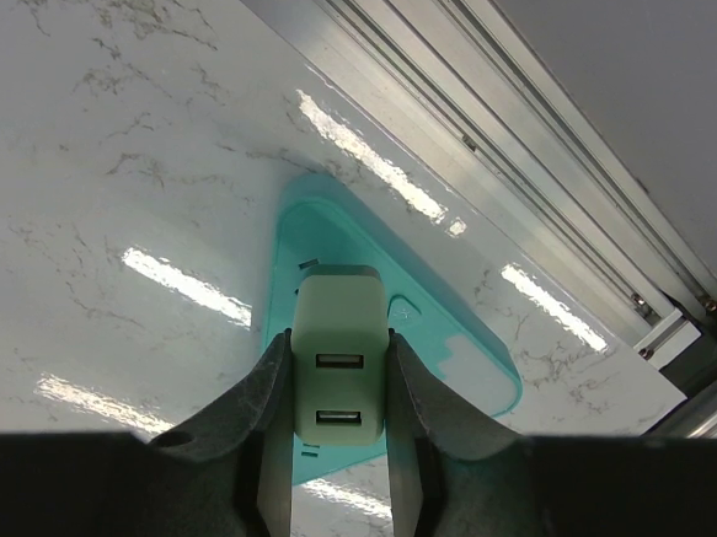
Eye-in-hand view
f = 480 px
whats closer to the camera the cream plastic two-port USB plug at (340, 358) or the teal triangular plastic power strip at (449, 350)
That's the cream plastic two-port USB plug.
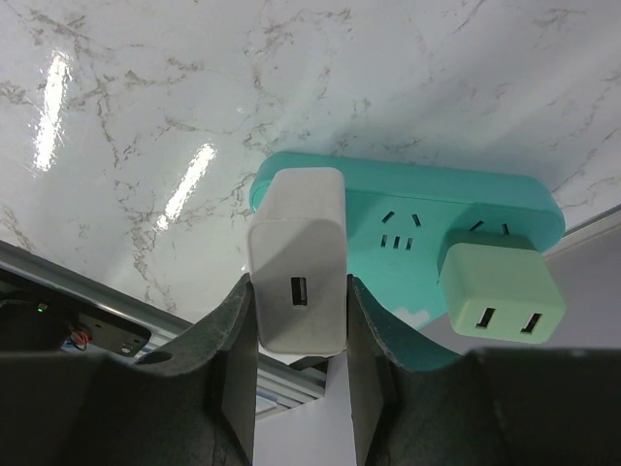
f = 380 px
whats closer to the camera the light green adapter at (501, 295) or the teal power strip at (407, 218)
That's the light green adapter.
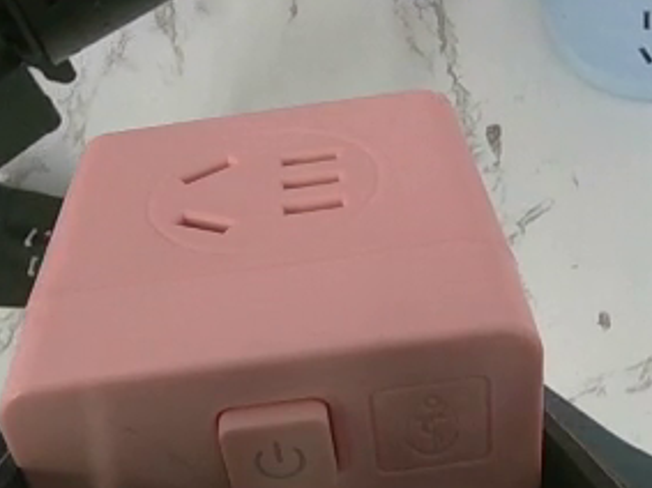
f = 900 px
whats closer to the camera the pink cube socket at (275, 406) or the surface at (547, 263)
That's the pink cube socket at (275, 406).
